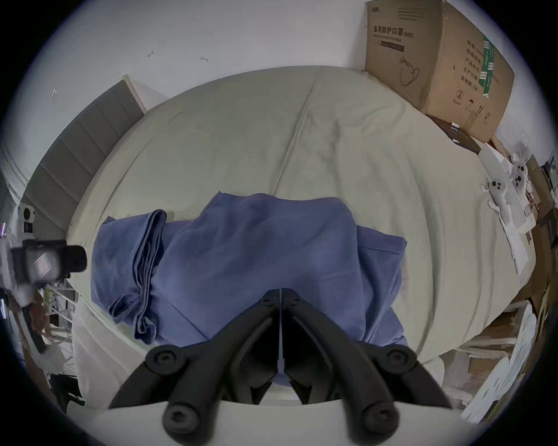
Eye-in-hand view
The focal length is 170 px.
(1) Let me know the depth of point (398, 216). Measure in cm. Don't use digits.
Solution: Eighteen centimetres.
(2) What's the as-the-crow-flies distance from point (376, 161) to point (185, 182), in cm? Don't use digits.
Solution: Thirty-two centimetres.
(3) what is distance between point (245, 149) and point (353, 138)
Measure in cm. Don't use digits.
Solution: Twenty centimetres.
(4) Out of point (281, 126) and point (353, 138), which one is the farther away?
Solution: Point (281, 126).
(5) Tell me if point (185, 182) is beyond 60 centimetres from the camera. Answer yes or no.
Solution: No.
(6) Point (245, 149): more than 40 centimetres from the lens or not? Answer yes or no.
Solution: No.
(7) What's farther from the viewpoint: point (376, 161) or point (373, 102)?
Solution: Point (373, 102).
